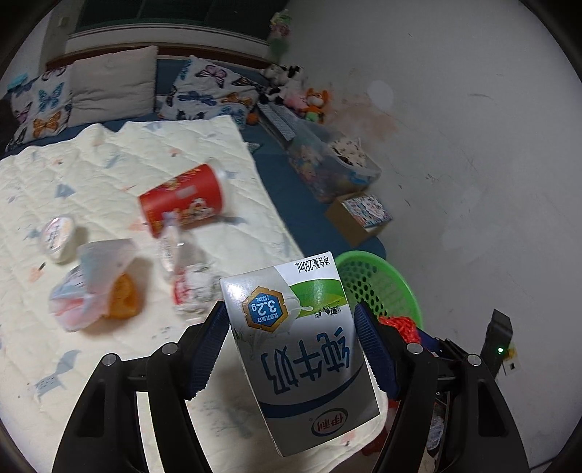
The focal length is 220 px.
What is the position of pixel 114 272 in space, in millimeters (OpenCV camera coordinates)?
(-160, 23, 156)

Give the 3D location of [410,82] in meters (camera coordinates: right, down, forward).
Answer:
(0.600, -0.824, 0.767)

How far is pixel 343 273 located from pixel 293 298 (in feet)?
1.373

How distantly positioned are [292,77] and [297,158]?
73.3cm

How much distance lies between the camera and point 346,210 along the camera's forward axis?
92.1cm

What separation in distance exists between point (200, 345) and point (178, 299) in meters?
0.148

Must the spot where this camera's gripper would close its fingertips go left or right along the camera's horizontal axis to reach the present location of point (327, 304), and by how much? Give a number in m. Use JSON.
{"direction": "right", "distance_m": 0.019}

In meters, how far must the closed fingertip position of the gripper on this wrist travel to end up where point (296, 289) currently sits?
0.023

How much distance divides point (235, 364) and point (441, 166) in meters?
1.043

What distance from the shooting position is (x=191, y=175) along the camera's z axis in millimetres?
261

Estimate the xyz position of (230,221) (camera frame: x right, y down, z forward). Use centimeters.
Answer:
(-9.3, -4.1, 34.0)

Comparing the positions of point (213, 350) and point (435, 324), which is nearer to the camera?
point (213, 350)

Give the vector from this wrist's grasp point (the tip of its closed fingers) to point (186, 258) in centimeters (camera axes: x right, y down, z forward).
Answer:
(-10.9, -2.3, 8.7)

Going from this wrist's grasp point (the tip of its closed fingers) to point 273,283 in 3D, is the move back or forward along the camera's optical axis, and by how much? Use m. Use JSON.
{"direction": "back", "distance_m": 0.019}

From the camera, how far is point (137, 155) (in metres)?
0.338

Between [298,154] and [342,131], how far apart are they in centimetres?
35.2

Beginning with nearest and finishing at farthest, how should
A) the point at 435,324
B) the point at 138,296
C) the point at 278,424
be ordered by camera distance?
the point at 278,424, the point at 138,296, the point at 435,324

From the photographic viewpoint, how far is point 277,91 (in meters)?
1.302

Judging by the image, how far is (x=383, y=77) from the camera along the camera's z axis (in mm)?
874

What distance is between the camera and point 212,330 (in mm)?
92

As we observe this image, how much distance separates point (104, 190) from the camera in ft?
0.863

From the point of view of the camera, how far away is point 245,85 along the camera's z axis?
1.222 meters

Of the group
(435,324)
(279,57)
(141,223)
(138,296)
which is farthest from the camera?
(279,57)

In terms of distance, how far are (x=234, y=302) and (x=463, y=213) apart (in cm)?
100.7

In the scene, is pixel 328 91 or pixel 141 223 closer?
pixel 141 223

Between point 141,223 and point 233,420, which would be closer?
point 233,420

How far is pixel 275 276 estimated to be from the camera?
11.3cm
